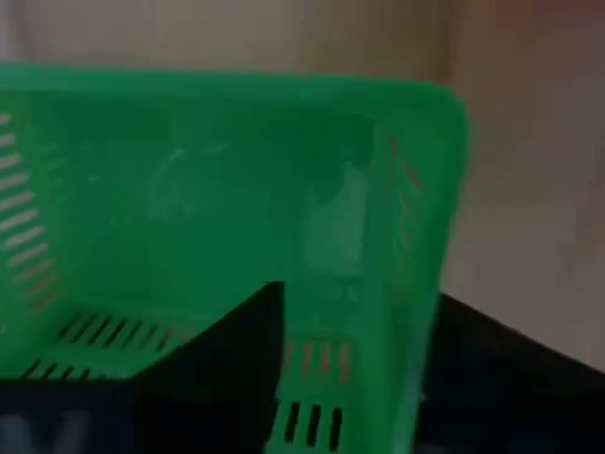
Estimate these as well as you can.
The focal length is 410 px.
(1) Range to the spot at [224, 211]? Use mm. No need to be exact. Digits only.
Solution: 152
(2) Camera distance of the spot at [218, 119]? Use mm. No need to be exact. Digits only.
Solution: 139
(3) which one closer to camera, the spot at [490, 332] or the spot at [475, 81]?
Solution: spot at [490, 332]
(4) Distance of the spot at [28, 217] from the lens? Use mm. No need to be exact. Digits only.
Solution: 150
(5) How far away from the viewer does the spot at [23, 366] sit? Use mm. No need to be exact. Digits only.
Solution: 145
(6) Give an estimate of the distance between the spot at [490, 332] and the spot at [23, 366]. Use mm. No need to be exact. Digits only.
Solution: 154
(7) Say the depth of the spot at [97, 235]. Use mm. No need to be exact. Digits only.
Solution: 162
